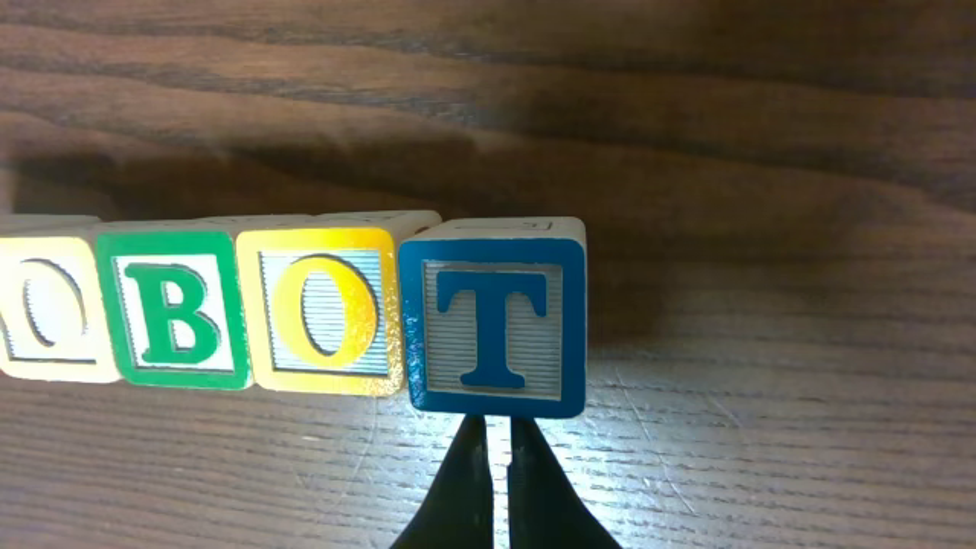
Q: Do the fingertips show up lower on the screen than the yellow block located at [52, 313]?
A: Yes.
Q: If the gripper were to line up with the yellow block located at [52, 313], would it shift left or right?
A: Left.
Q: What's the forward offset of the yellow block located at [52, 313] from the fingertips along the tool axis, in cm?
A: 1.3 cm.
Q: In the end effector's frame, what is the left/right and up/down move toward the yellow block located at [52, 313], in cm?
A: Left: 8.6 cm, up: 2.3 cm.
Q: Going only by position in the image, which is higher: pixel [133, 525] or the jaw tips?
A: The jaw tips.
